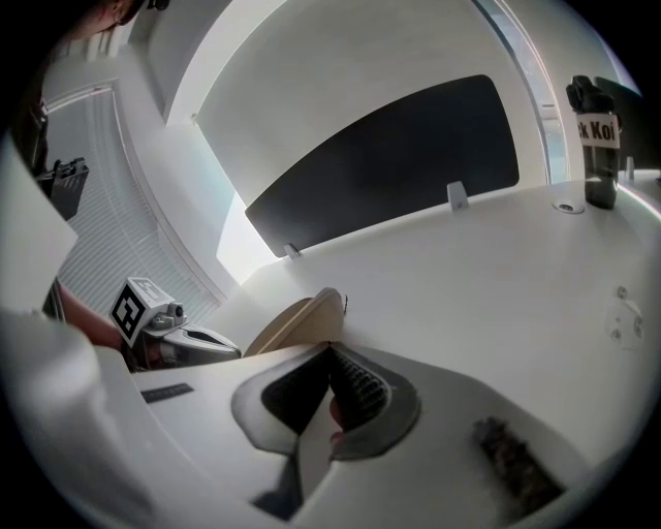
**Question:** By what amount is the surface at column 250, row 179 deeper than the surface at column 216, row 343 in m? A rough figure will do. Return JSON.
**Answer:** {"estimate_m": 0.45}

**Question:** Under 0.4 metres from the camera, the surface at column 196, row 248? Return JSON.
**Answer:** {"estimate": false}

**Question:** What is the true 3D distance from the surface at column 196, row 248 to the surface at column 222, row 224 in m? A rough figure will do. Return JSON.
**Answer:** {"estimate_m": 0.18}

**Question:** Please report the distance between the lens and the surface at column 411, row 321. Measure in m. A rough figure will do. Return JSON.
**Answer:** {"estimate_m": 0.16}

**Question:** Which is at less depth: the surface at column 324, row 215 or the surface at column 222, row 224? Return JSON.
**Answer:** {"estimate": "surface at column 324, row 215"}

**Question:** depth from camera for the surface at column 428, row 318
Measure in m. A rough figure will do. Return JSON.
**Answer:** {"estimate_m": 0.15}

